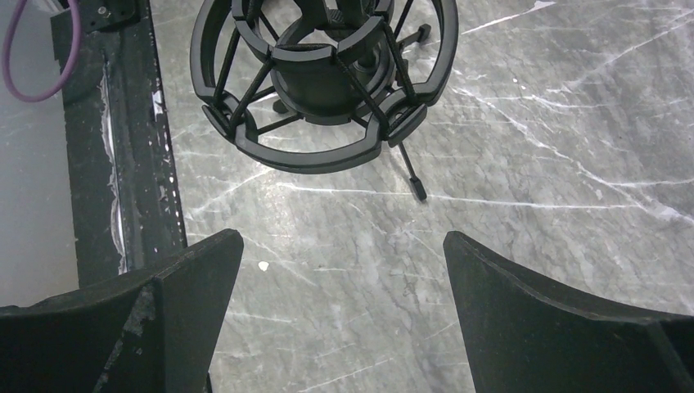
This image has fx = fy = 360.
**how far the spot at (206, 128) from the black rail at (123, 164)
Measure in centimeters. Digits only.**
10.0

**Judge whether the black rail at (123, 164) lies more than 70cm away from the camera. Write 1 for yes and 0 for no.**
0

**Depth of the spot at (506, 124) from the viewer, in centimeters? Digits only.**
34.1

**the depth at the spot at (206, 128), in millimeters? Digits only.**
383

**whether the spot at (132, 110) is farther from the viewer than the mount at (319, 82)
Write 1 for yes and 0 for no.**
1

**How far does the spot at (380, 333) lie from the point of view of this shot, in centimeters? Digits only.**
31.3

